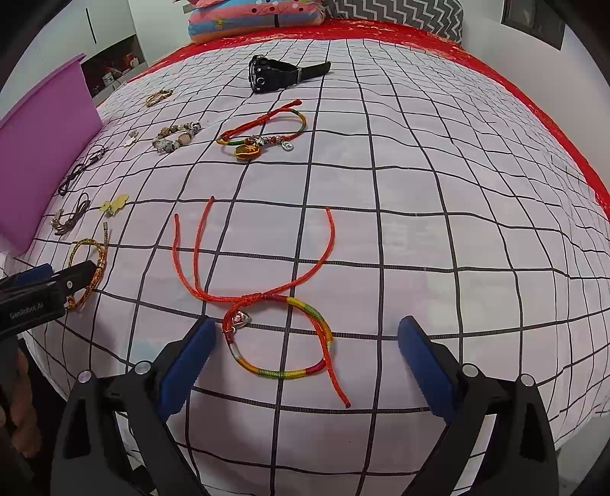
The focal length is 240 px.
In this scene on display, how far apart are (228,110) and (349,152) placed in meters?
0.163

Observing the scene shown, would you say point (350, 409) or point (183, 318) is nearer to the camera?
point (350, 409)

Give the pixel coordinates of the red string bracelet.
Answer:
(282,336)

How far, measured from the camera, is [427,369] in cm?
7.5

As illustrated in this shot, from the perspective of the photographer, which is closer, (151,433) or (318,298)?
(151,433)

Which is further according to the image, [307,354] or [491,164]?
[491,164]

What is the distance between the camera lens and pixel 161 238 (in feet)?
0.441

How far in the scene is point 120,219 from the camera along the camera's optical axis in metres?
0.146

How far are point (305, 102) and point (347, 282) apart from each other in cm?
19.9

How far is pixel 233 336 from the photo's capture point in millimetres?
107

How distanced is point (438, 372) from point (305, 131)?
191 millimetres

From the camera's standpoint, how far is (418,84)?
249mm

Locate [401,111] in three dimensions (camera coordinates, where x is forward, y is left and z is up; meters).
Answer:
(0.201, -0.103, 0.161)

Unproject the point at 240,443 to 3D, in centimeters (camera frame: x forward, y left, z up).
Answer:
(8.5, 3.2, -8.9)

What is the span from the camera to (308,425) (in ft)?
0.289

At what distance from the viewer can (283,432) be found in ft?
0.286

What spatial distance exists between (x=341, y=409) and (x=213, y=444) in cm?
6.7

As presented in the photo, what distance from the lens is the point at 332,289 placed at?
118 millimetres
